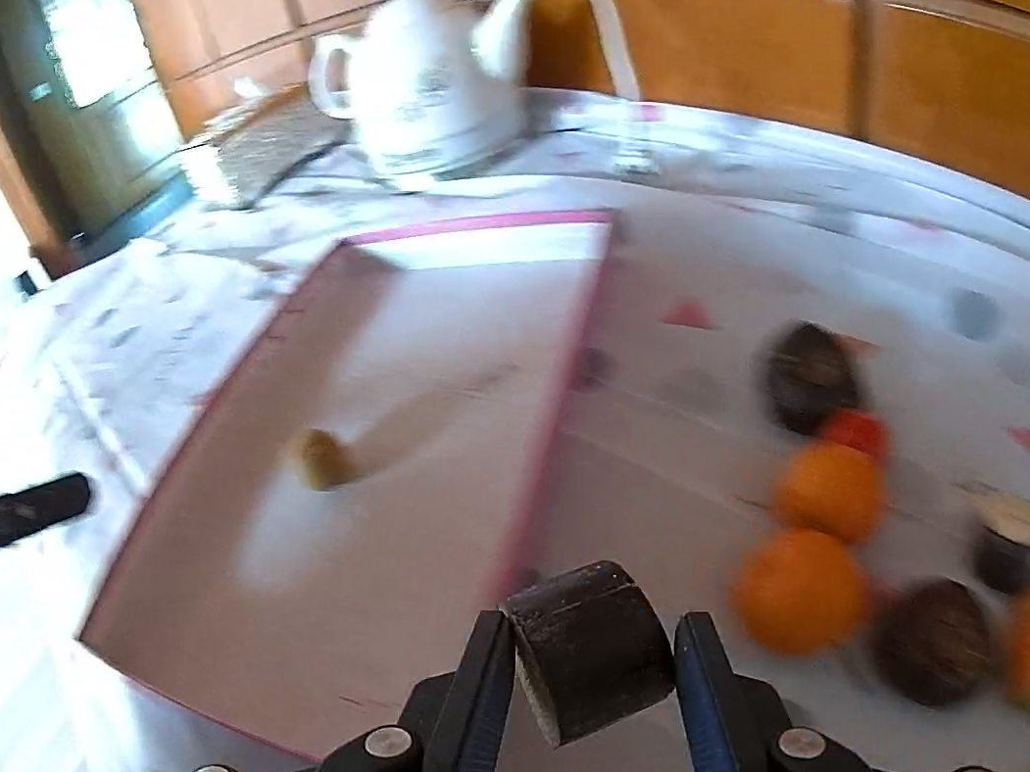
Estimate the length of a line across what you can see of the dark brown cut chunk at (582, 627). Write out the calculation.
Actual span ≈ 3.2 cm
Endpoints: (561, 574), (618, 720)
Apparent span = √((618 - 561)² + (720 - 574)²) = 157 px
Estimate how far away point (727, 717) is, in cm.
8.2
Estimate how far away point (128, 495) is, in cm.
27.6
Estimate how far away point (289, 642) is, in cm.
20.5
